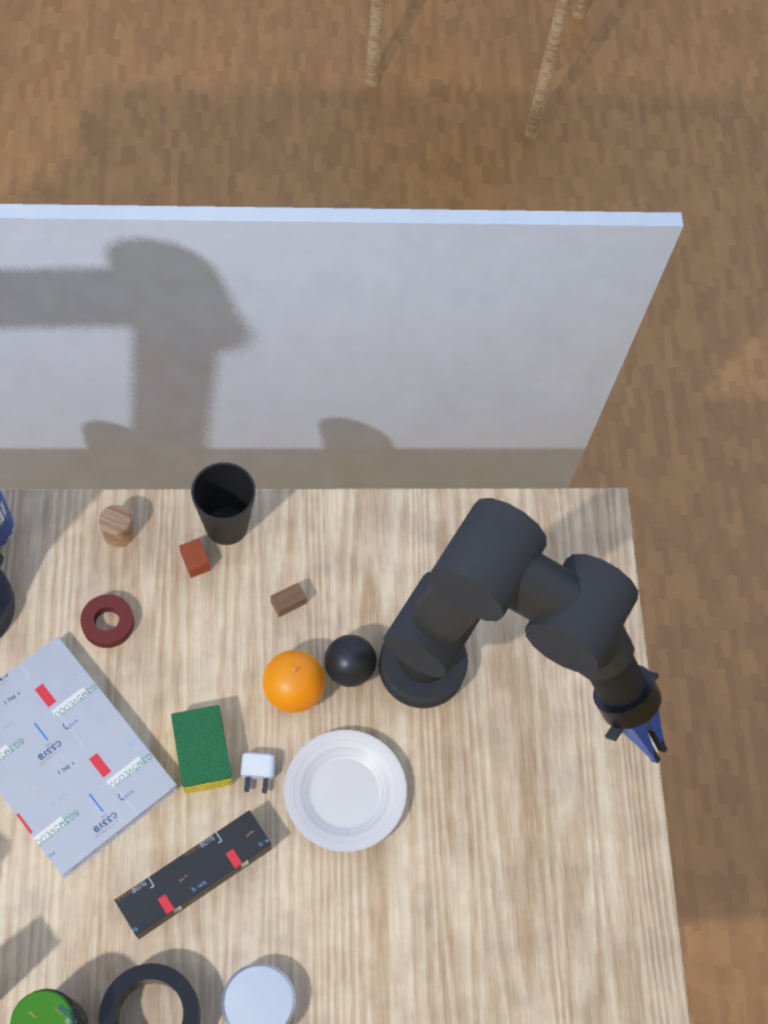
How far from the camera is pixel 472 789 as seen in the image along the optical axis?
1.71 meters

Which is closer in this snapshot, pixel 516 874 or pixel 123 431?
pixel 516 874

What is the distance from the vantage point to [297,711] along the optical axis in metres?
1.70

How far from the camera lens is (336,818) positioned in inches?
66.14

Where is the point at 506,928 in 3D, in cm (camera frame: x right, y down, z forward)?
(14.7, 50.0, 164.3)

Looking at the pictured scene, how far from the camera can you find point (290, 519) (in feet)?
6.05

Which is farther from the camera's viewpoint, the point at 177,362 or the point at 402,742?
the point at 177,362

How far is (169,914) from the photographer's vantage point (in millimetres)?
1597

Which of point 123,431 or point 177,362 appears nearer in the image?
point 177,362

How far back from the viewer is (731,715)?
2.53 metres

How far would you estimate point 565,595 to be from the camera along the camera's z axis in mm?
1387

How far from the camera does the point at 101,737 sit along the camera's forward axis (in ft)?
5.52

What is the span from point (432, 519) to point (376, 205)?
1.29m

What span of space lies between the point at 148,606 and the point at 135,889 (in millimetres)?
367

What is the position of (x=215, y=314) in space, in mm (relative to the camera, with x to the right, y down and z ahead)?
(-223, -261, 1810)

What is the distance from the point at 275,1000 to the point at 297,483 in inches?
37.34

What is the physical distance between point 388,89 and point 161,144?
0.53 metres
